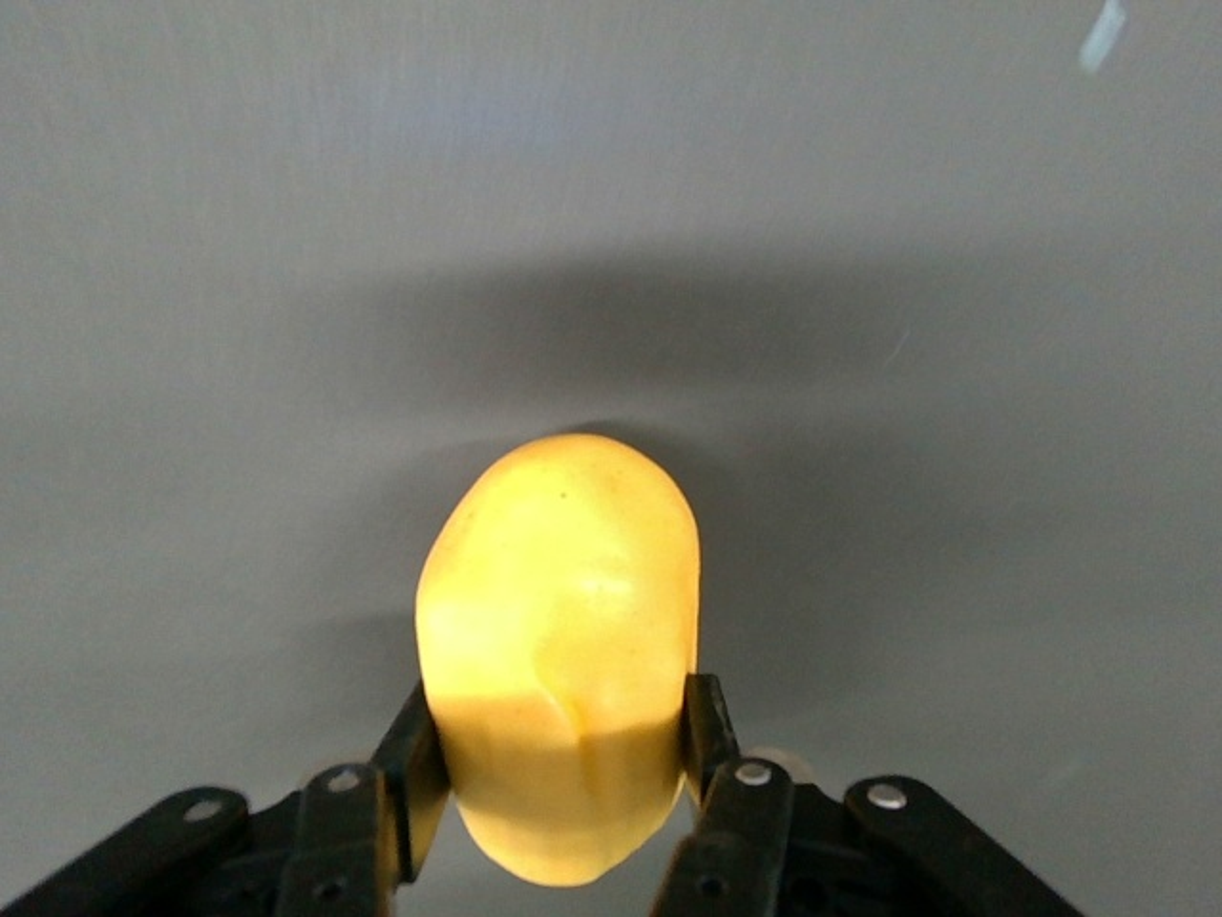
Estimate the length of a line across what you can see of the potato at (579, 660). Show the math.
True span ~ 5.4 cm
Endpoints: (421, 660), (695, 660)
Span in the image = 695 - 421 = 274 px
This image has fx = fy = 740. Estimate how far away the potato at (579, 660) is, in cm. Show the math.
Distance = focal length * true span / span in the image = 740 * 5.4 / 274 = 14.6 cm
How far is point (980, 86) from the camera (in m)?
0.15
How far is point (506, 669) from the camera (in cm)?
13.3
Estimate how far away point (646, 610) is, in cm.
13.8
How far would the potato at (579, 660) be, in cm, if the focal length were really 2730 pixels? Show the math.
Distance = focal length * true span / span in the image = 2730 * 5.4 / 274 = 53.8 cm
